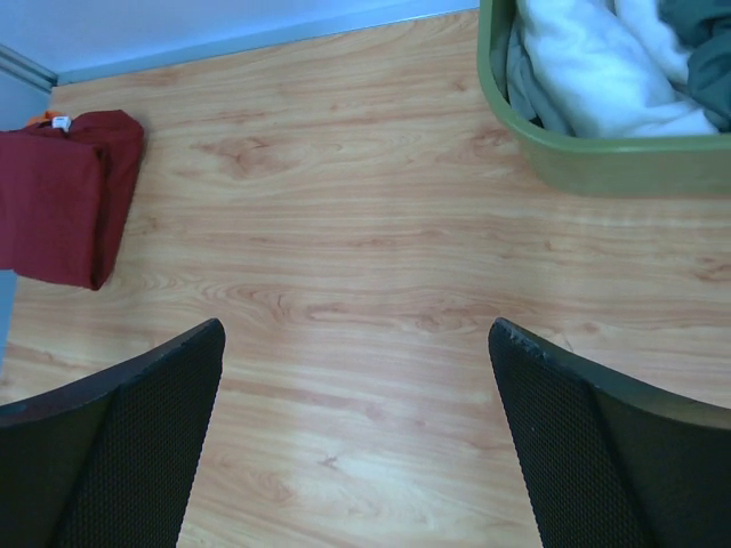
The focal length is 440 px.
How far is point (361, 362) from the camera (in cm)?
47.0
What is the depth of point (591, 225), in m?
0.40
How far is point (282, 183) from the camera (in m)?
0.54
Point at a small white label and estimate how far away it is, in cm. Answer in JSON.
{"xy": [62, 122], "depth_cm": 61.0}
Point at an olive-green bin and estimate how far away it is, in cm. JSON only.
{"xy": [668, 166], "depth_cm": 27.4}
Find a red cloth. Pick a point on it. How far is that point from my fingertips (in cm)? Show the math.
Where the fingertips would meet: pixel (357, 332), depth ≈ 14.9 cm
Red cloth: pixel (66, 183), depth ≈ 58.6 cm
Ahead = object depth − fingertip depth = 58.6 − 14.9 = 43.7 cm
Right of the fingertips ≈ -39.2 cm
Down from the fingertips ≈ -13.9 cm
Total distance = √(ahead² + right² + down²) = √(43.7² + (-39.2)² + (-13.9)²) = 60.3 cm
